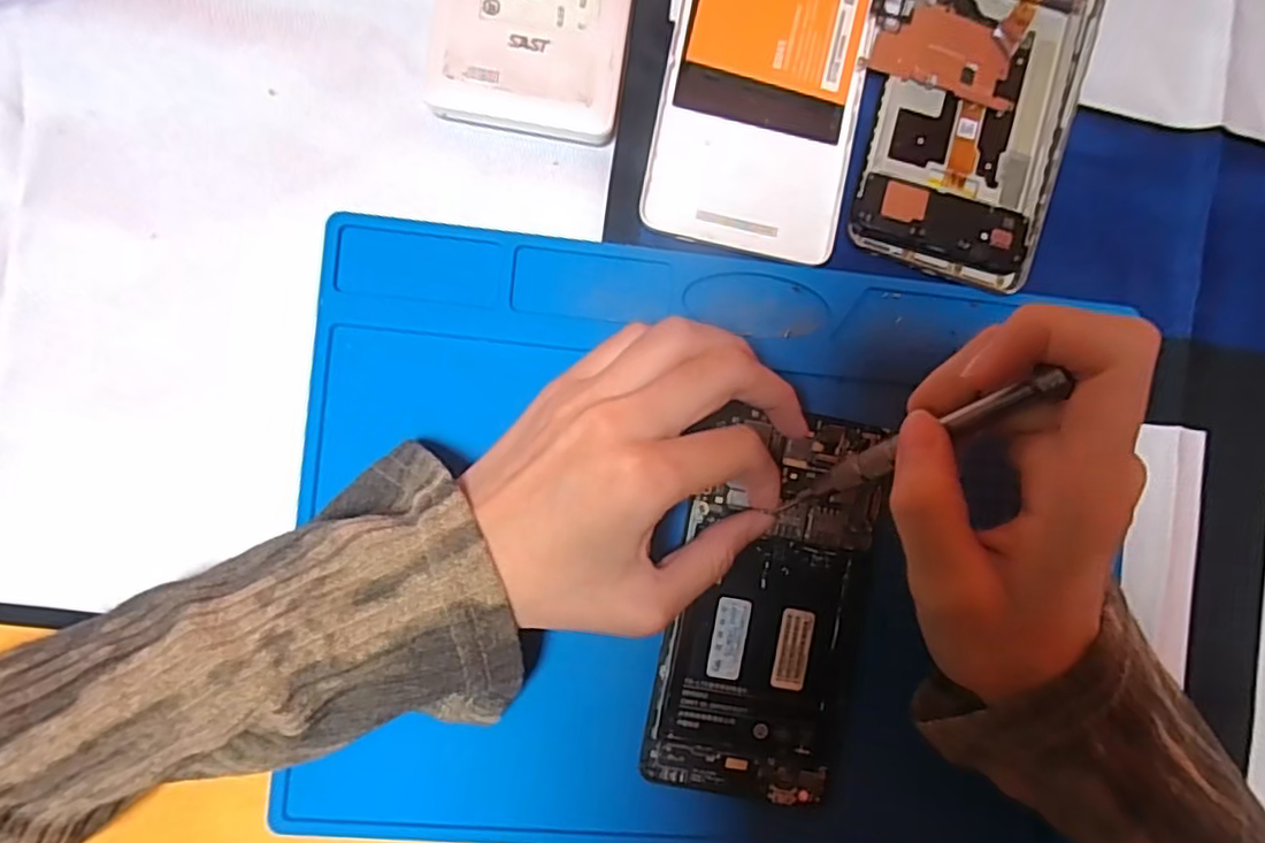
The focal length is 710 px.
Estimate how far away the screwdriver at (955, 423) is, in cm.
21.5
